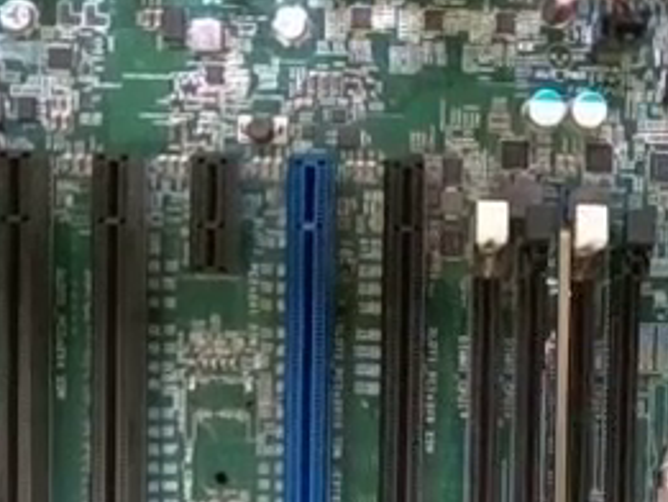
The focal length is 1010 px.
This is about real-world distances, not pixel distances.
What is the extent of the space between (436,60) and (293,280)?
5.8 cm

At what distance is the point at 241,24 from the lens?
0.759 feet

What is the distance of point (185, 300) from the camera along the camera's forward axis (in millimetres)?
228

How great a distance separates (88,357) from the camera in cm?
22.7

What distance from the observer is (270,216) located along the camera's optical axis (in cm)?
22.7

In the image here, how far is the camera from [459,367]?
22.1 centimetres

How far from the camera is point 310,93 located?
0.750 feet

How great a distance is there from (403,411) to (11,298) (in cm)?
8.6

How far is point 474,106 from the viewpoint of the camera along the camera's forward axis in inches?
8.88

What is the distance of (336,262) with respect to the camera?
225 mm

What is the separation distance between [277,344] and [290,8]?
7.3 cm

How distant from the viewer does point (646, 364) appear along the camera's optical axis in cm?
21.8

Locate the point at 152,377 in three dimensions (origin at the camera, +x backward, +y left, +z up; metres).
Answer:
(-0.227, 0.039, -0.028)

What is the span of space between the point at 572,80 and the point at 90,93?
105mm

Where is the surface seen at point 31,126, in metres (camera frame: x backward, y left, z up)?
(-0.233, 0.065, 0.026)

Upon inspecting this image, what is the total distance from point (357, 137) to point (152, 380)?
0.229ft

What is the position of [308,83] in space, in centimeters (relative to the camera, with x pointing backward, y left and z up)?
(-22.9, 0.5, 3.6)
